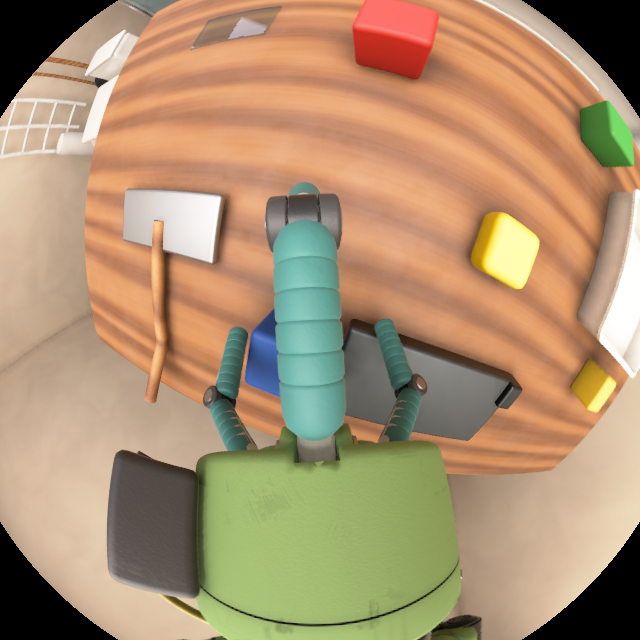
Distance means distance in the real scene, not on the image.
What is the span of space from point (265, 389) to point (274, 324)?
0.048 metres

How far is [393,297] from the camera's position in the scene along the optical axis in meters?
0.165

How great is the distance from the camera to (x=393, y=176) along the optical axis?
0.426ft

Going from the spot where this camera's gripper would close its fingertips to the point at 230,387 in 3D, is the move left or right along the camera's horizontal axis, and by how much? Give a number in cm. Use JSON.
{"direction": "left", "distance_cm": 4.4}

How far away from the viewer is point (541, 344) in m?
0.152

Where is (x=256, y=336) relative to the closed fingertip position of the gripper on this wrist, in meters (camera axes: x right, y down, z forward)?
(-0.034, 0.025, 0.009)

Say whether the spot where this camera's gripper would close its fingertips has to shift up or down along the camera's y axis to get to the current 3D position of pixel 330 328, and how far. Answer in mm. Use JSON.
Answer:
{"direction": "down", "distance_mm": 16}

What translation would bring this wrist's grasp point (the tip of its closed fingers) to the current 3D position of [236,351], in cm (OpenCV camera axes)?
(-4.5, 3.4, 0.1)

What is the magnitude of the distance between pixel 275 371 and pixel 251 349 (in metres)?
0.022

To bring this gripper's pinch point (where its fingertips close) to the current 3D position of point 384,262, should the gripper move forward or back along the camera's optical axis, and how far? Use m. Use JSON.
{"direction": "forward", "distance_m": 0.024}

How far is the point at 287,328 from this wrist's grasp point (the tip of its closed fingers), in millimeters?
92

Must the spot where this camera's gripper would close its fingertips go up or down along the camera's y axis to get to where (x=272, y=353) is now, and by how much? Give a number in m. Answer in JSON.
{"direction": "down", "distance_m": 0.036}

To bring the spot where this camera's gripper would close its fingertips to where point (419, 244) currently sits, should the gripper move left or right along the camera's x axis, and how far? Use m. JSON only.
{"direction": "right", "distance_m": 0.077}

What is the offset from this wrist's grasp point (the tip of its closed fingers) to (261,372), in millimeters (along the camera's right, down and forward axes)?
(-34, 51, 20)

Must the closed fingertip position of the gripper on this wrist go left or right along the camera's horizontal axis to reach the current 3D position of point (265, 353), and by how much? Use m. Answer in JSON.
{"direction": "left", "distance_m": 0.029}

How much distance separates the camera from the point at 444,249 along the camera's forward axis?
144mm

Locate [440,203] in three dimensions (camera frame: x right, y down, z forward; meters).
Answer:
(0.085, -0.082, 0.131)

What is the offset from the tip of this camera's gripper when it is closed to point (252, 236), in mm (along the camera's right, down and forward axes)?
(-46, -50, 33)

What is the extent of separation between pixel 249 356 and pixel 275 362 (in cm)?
1.9

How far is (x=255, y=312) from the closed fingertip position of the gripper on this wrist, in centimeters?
7.7
